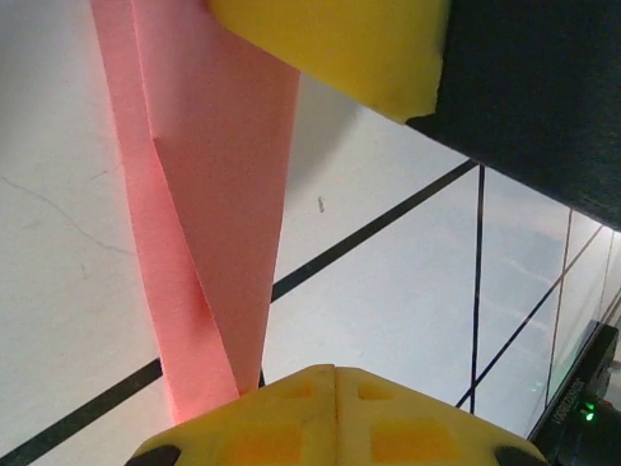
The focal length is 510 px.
Pick the farther one: point (299, 223) or the paper plane seen at (216, 194). Return JSON. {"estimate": "point (299, 223)"}
Report the depth value at point (51, 12). Use cm. Return JSON. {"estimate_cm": 6.2}
Looking at this photo, is point (337, 438) or point (409, 251) farther from where the picture was taken? Return JSON. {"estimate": "point (409, 251)"}
how far between point (409, 251) and the paper plane seen at (216, 194)
Use cm. Return JSON. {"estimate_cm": 7.2}
What's the depth of point (115, 7) in this frame? Use cm. Return JSON. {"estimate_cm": 6.7}
For this image, determine the depth of point (218, 55). Use cm. Return JSON. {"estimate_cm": 7.8}
the depth at point (84, 410)? Use cm. Return JSON. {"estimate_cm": 8.1}
